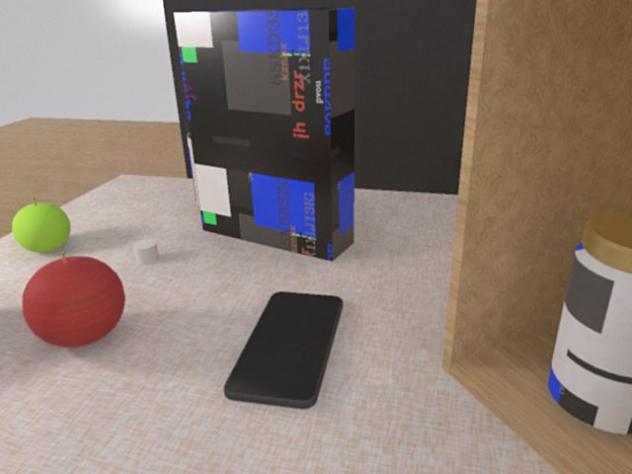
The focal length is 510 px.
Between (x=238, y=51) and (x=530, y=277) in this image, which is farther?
(x=238, y=51)

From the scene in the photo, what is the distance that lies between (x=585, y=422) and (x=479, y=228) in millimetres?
144

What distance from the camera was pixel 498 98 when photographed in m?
0.322

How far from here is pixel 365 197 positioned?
30.26 inches

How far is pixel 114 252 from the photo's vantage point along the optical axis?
624 mm

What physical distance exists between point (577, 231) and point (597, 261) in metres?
0.113

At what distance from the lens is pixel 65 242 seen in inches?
25.74

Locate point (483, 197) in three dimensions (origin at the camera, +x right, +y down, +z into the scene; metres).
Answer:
(0.114, -0.027, 0.349)

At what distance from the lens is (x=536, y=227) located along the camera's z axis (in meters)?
0.386

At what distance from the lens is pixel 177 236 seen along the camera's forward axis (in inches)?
26.02

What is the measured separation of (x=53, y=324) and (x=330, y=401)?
9.06 inches

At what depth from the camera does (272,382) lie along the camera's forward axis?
39.1 centimetres

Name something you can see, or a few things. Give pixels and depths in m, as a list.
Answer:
- phone (286, 352): 0.425 m
- box (273, 124): 0.554 m
- cap (146, 252): 0.585 m

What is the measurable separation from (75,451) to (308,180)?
1.096 ft

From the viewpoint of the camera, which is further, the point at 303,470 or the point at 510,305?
the point at 510,305

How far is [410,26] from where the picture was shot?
91.0 cm

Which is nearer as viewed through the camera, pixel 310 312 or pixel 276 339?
pixel 276 339

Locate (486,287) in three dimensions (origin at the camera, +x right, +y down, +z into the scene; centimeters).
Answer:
(12.9, 3.8, 38.6)
